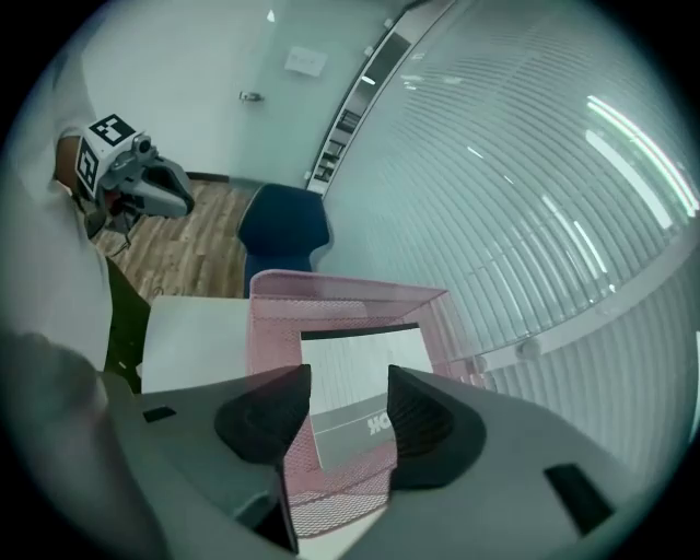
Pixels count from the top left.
Input: I'd like to know how much farther point 206,190 is than point 486,158 from where the camera is. Give it in millimeters. Digits only.
Output: 1559
Input: Tell me the distance between the camera and point 476,178. Give it in millimeters. Digits only.
Output: 271
Input: In this photo, does point 337,144 lie less than 900 millimeters from the point the shot was taken from?
Output: No
Input: Straight-line distance, point 486,158 to point 337,144? Give it in millimeters. Digits only.
Output: 1871
Input: Point 391,411 is how far from the camera? Give it in millimeters. Digits only.
Output: 82
Input: I want the one farther from the camera, point 422,291 or point 307,144.
Output: point 307,144
Input: Can you measure point 206,190 to point 422,291? Give it in millimeters. Digits only.
Output: 3027
